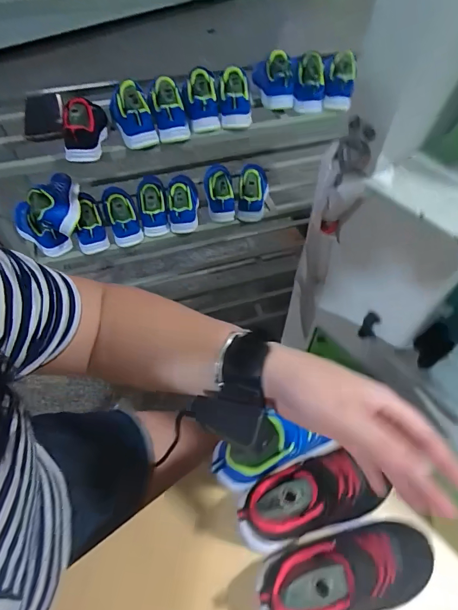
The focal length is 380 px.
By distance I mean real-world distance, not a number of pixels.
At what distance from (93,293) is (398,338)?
0.313 meters

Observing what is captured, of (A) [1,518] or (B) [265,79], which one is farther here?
(B) [265,79]

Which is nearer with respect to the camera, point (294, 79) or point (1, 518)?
point (1, 518)

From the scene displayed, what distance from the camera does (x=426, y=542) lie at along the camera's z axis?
15.68 inches

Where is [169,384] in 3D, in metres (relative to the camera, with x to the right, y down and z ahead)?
(-0.055, 0.074, 0.355)

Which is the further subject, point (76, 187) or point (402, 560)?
point (76, 187)

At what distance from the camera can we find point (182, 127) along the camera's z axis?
0.705 m

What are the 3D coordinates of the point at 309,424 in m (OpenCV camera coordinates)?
(0.068, 0.102, 0.325)

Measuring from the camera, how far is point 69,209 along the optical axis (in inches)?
31.93

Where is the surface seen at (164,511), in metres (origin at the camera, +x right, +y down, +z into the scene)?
(-0.073, 0.232, 0.430)

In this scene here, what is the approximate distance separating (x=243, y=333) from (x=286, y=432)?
0.475 feet

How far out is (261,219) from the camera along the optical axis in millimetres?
958

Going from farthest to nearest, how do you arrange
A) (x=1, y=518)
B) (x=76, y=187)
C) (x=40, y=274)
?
1. (x=76, y=187)
2. (x=40, y=274)
3. (x=1, y=518)

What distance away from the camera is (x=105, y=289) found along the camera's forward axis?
386 mm

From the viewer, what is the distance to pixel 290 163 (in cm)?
109.9

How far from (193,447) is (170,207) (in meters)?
0.553

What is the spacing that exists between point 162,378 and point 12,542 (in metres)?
0.157

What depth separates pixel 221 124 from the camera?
746 millimetres

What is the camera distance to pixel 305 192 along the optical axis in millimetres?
1086

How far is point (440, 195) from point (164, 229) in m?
0.689

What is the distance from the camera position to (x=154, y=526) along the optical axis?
42.0 centimetres

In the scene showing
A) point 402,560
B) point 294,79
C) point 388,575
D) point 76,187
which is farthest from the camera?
point 76,187

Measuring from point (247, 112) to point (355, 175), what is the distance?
499mm
